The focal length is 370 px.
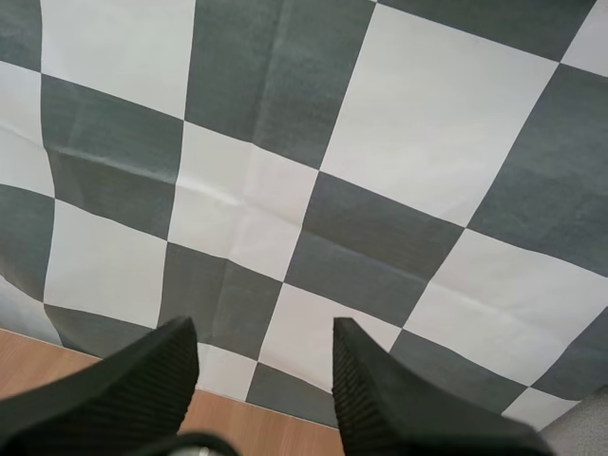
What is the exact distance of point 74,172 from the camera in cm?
44.2

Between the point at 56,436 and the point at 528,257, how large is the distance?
1.355 ft

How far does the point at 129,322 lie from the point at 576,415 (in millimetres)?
610

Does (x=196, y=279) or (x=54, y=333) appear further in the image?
(x=54, y=333)

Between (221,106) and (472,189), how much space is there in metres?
0.265

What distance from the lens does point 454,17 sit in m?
0.304

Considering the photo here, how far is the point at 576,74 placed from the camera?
303 millimetres

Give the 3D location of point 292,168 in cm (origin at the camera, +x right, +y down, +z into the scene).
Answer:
(-1.5, -6.7, 39.3)

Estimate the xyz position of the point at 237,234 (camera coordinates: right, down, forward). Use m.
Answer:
(-0.084, 0.003, 0.449)

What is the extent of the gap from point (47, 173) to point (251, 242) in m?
0.264

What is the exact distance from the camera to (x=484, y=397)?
466 mm

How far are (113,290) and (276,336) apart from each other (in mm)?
241

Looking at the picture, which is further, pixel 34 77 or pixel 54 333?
pixel 54 333

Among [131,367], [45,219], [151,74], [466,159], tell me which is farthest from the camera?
[45,219]

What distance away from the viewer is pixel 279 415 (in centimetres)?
57.5

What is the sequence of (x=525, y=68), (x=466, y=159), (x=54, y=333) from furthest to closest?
1. (x=54, y=333)
2. (x=466, y=159)
3. (x=525, y=68)

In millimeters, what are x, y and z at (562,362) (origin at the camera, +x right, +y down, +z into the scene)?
(292, 149, 415)

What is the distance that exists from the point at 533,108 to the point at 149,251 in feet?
1.496

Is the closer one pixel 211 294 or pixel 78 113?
pixel 78 113

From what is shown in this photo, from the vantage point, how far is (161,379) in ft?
0.337

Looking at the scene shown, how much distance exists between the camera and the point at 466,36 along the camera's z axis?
0.308 meters

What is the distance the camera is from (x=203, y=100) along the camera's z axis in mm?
378

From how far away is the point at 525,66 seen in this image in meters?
0.308
